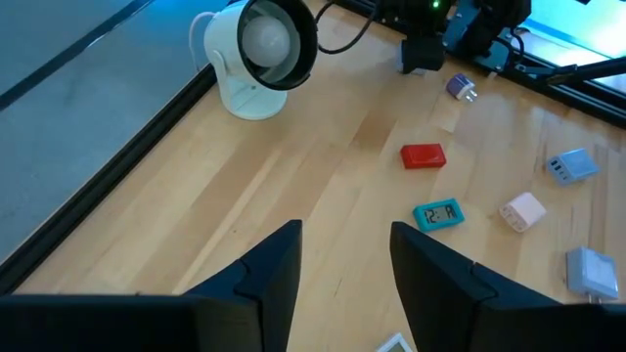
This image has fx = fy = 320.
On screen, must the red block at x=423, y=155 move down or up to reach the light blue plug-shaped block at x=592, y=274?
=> Down
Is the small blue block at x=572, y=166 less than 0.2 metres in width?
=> Yes
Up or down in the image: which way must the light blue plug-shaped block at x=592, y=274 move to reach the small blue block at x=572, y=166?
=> Up
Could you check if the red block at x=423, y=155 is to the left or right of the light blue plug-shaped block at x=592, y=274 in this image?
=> Left
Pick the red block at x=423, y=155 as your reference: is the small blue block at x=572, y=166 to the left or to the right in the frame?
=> Right
